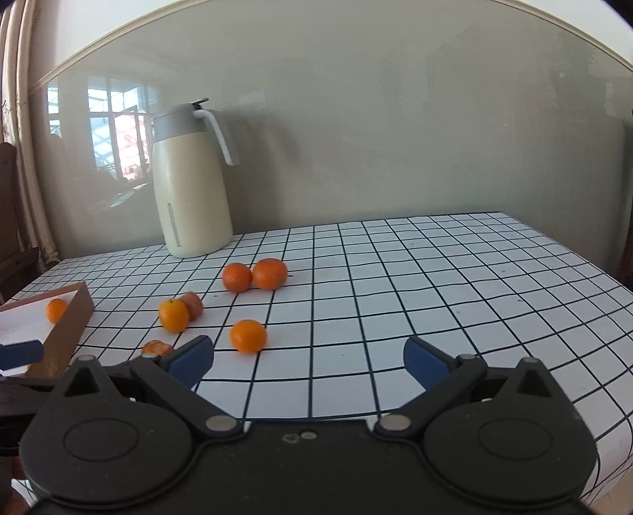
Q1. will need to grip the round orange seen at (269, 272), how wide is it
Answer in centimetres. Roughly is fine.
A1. 4 centimetres

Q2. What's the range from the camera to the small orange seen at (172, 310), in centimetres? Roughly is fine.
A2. 28 centimetres

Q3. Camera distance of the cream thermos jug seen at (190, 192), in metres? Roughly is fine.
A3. 0.46 metres

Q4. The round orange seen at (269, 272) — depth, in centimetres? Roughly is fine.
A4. 35 centimetres

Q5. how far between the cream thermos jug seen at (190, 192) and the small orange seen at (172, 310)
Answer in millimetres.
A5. 256 millimetres

